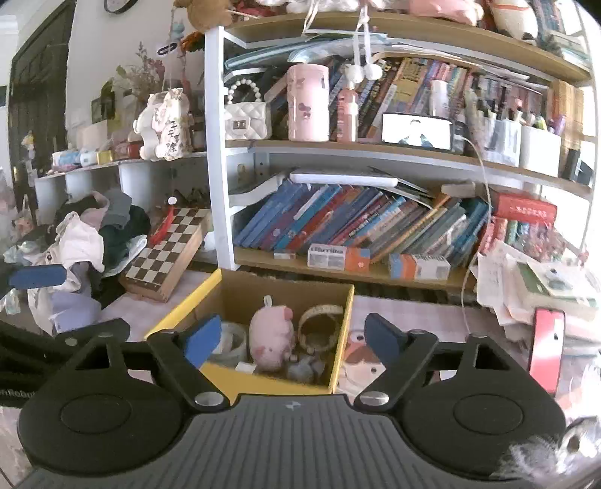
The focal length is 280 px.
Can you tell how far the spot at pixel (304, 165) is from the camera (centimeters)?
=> ~81.1 centimeters
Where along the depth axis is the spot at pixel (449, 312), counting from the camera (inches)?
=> ~21.1 inches
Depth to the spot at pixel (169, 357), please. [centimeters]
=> ~7.2 centimeters
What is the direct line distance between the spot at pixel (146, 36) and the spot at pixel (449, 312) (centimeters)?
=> ~136.9 centimeters
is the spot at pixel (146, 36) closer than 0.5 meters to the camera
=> no
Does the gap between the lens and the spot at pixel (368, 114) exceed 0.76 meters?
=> no
